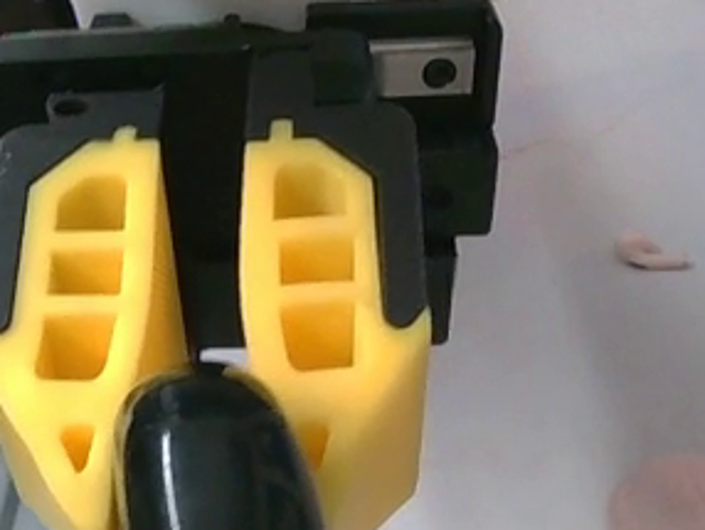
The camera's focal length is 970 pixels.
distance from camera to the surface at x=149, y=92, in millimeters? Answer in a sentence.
The surface at x=149, y=92 is at a depth of 158 mm.
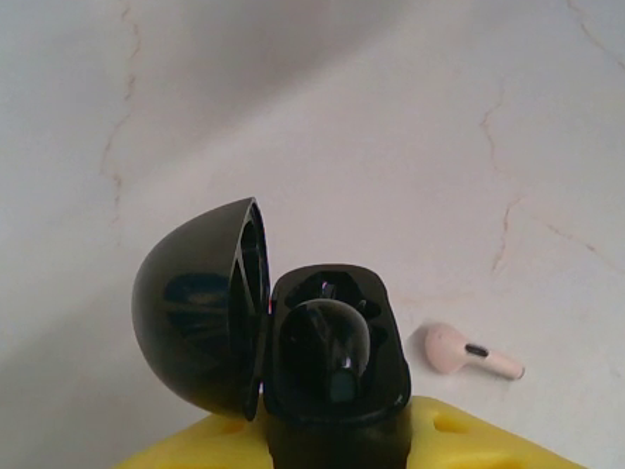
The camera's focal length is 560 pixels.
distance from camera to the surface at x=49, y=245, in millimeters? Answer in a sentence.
The surface at x=49, y=245 is at a depth of 200 mm.
